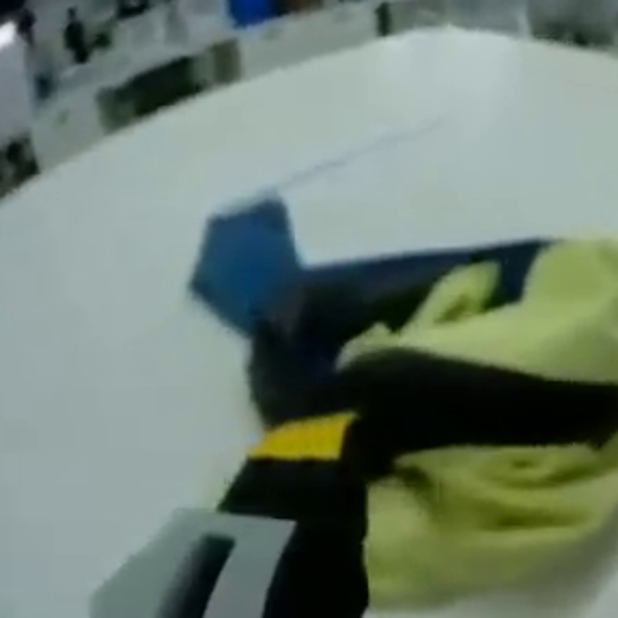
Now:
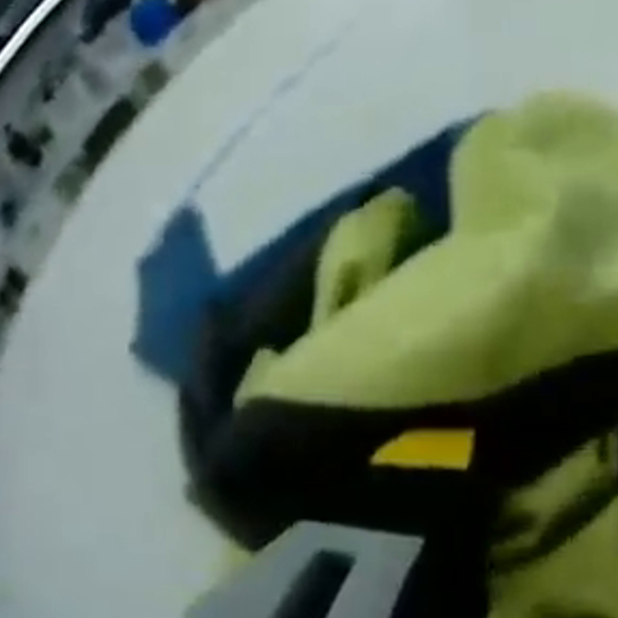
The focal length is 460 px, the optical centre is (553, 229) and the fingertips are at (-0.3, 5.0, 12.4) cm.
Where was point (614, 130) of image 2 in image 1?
out of view
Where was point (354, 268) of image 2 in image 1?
[463, 300]
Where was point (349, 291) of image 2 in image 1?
[452, 314]
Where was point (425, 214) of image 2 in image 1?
[508, 288]
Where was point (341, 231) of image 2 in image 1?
[457, 274]
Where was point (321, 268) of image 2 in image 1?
[434, 293]
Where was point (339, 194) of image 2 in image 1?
[434, 253]
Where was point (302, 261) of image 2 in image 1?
[411, 285]
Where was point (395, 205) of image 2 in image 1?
[493, 272]
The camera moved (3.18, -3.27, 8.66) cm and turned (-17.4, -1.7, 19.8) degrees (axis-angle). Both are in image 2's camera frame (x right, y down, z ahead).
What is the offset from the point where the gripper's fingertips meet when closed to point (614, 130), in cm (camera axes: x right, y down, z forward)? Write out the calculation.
Match in image 1: out of view, so can't triangulate
Depth ≈ 14.0 cm
Right of the camera = (x − centre x) × depth ÷ focal length = (614 − 553) × 14.0 ÷ 460 = 1.9 cm
Down from the camera = (y − centre y) × depth ÷ focal length = (130 − 229) × 14.0 ÷ 460 = -3.0 cm
From the fingertips = (right, down, depth) − fingertips = (1.9, -3.0, 14.0) − (-0.3, 5.0, 12.4) = (2.2, -8.0, 1.6) cm
Between the fingers? no
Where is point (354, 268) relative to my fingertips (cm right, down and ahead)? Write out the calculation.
Match in image 1: (463, 300)
Lens distortion: too large to triangulate
Depth ≈ 14.3 cm
Right of the camera ≈ -6.7 cm
Down from the camera ≈ 1.3 cm
From the fingertips = (right, down, depth) − fingertips = (-6.7, 1.3, 14.3) − (-0.3, 5.0, 12.4) = (-6.4, -3.7, 1.9) cm
Between the fingers? no
